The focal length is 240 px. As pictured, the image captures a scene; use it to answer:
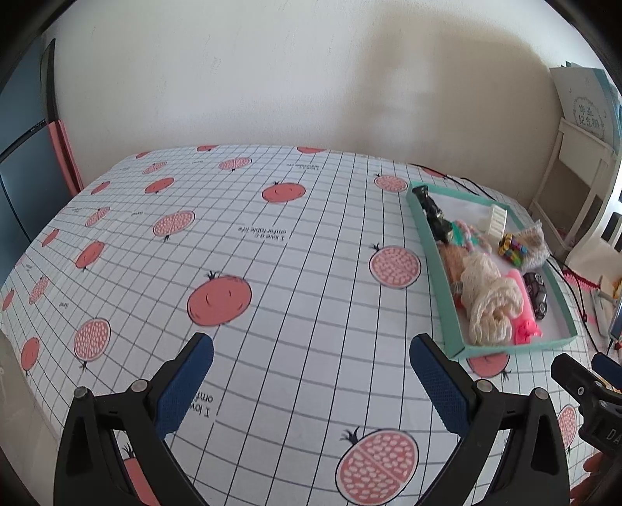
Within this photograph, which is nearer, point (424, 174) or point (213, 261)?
point (213, 261)

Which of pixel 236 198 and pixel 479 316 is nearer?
pixel 479 316

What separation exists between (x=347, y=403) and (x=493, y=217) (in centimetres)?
33.0

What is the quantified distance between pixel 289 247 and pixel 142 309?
0.618 ft

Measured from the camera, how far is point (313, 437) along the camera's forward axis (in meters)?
0.15

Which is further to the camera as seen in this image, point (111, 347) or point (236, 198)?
point (236, 198)

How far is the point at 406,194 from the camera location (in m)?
0.37

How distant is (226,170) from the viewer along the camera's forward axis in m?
0.43

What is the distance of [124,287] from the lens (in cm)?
23.3

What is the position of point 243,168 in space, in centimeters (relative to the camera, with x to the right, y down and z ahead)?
(-13.3, -19.6, 43.4)

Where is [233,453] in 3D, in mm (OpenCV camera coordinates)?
(-59, 142, 134)

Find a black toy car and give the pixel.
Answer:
[538, 295]

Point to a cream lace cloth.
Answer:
(487,299)

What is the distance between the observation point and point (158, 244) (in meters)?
0.28

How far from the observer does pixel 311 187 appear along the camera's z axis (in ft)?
1.25

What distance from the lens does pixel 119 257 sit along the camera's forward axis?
0.27 meters

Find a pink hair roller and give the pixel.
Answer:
(526, 312)

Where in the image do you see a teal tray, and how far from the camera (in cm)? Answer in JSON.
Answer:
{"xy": [435, 249], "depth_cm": 25.5}

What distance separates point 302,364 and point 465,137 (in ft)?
2.03

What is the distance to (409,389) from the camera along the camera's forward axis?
0.560 feet

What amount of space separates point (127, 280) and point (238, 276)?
15.6 cm
